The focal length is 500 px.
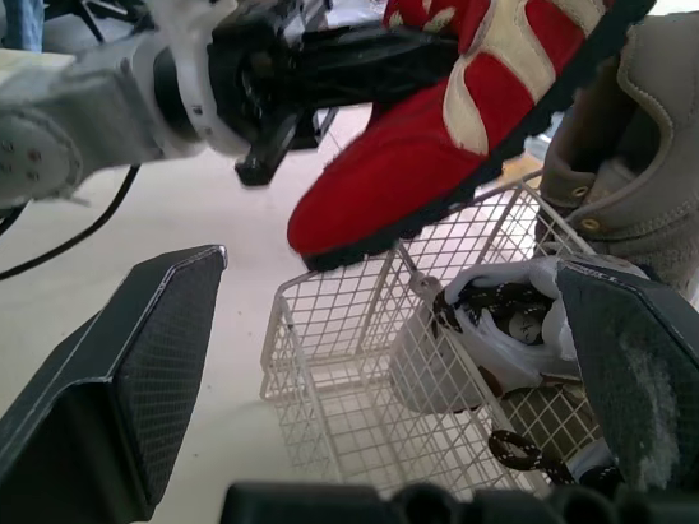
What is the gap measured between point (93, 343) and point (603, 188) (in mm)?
227

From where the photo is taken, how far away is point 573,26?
0.132m

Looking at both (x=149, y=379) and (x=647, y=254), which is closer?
(x=149, y=379)

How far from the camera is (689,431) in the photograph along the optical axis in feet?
0.205

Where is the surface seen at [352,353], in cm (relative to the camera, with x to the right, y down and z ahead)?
(0.2, 7.0, 38.3)

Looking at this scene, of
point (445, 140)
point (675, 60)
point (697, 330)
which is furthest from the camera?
point (675, 60)

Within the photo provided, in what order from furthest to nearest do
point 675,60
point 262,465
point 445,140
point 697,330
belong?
point 262,465 > point 675,60 > point 445,140 > point 697,330

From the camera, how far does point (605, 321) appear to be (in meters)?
0.083

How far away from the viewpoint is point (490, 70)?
140 mm

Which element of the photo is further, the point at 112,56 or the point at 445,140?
the point at 112,56

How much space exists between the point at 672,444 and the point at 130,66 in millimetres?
223

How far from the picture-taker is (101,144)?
0.759 feet

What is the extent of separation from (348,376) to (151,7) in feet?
0.880

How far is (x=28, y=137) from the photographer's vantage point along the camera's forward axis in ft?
0.733

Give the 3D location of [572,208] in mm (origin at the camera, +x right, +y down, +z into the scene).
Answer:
(113, -27, 247)

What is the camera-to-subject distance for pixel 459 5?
0.525ft

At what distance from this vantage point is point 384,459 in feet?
1.067

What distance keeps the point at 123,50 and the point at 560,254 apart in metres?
0.226

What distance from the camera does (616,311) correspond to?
79 millimetres

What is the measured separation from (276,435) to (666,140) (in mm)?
275

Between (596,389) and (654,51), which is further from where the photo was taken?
(654,51)

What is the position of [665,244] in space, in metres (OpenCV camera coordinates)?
(0.157, -0.009, 0.241)

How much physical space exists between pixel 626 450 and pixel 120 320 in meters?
0.076
